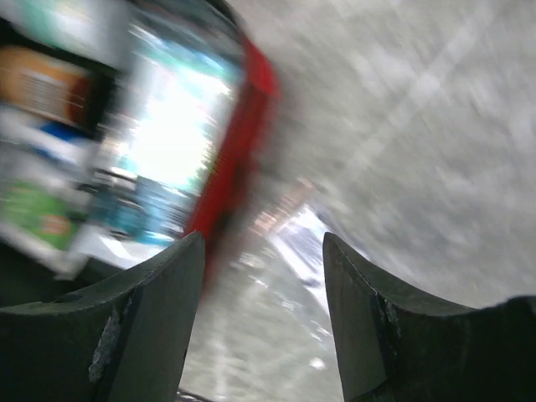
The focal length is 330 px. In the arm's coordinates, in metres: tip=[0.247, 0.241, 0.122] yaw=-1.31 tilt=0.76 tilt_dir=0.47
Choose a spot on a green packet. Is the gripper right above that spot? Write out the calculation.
Green packet: pixel (34, 209)
Going straight down, the gripper lands at: (296, 203)
Error right in the picture: about -0.202 m
Error up in the picture: about -0.005 m
Picture right, in the arm's axes = (cos(yaw), sin(yaw)) = (cos(-1.31), sin(-1.31)) = (0.258, -0.966)
Picture up, in the arm's axes = (-sin(yaw), cos(yaw)) = (0.966, 0.258)
Move = error right * picture right + error up * picture up = -0.202 * (0.258, -0.966) + (-0.005) * (0.966, 0.258) = (-0.057, 0.194) m
Target = tip + move = (0.247, 0.241) + (-0.057, 0.194) = (0.190, 0.435) m
Distance to move = sqrt((-0.057)^2 + 0.194^2) = 0.202 m
Lined up (within 0.02 m)? 0.202 >= 0.02, so no
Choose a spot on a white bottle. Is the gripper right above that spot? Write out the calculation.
White bottle: pixel (88, 28)
Going straight down, the gripper lands at: (296, 203)
Error right in the picture: about -0.132 m
Error up in the picture: about 0.120 m
Picture right, in the arm's axes = (cos(yaw), sin(yaw)) = (cos(-1.31), sin(-1.31)) = (0.258, -0.966)
Picture up, in the arm's axes = (-sin(yaw), cos(yaw)) = (0.966, 0.258)
Move = error right * picture right + error up * picture up = -0.132 * (0.258, -0.966) + 0.120 * (0.966, 0.258) = (0.082, 0.158) m
Target = tip + move = (0.247, 0.241) + (0.082, 0.158) = (0.329, 0.399) m
Distance to move = sqrt(0.082^2 + 0.158^2) = 0.178 m
Lined up (within 0.02 m)? 0.178 >= 0.02, so no
